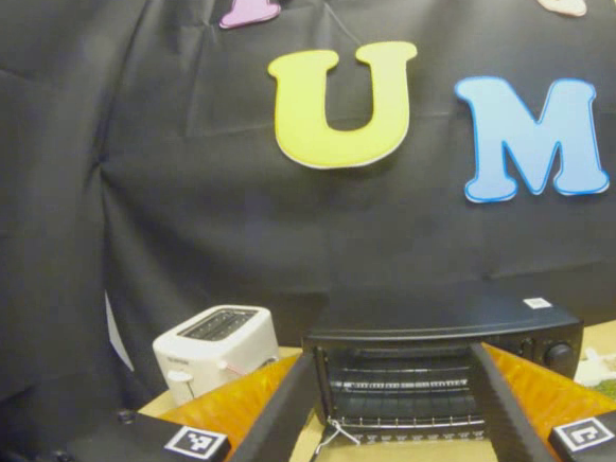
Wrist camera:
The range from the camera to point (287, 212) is 0.73 m.
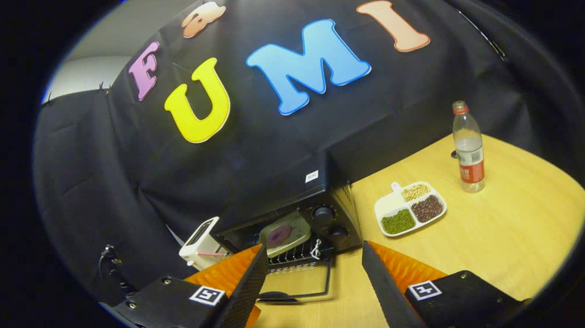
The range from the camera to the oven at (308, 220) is 0.35 m.
